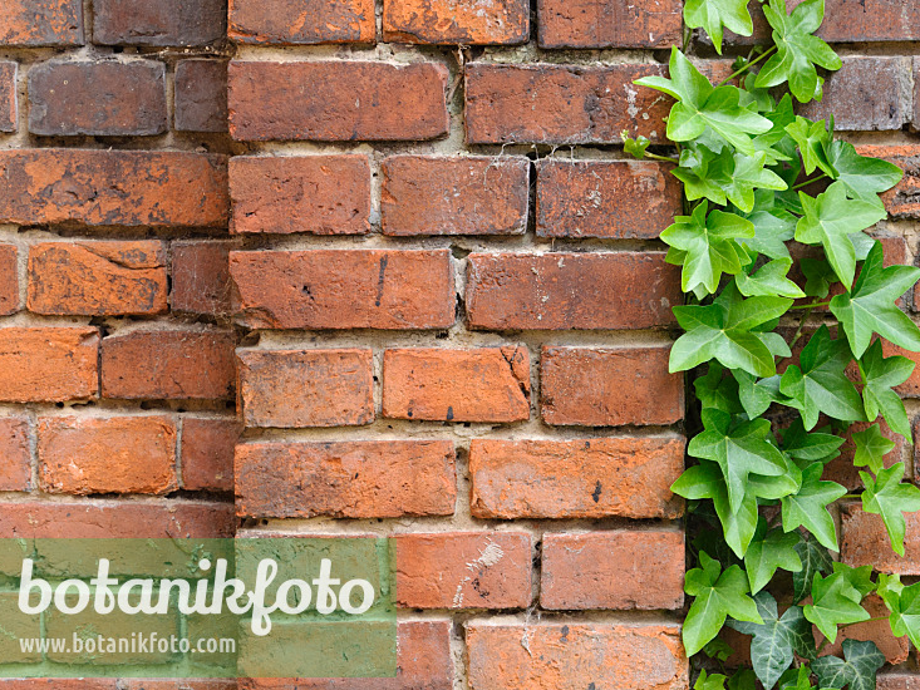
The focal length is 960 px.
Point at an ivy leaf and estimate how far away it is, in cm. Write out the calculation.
Pixel: (877, 306)
Opposite edges: (872, 246), (881, 336)
Span in pixels = √((881 − 872)² + (336 − 246)²) = 90 px
Real span ≈ 7.6 cm
Distance from the camera = focal length × real span ÷ span in pixels = 960 × 7.6 ÷ 90 = 81.1 cm
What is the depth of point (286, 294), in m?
0.782
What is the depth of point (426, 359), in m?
0.787
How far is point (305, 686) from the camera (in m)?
0.790
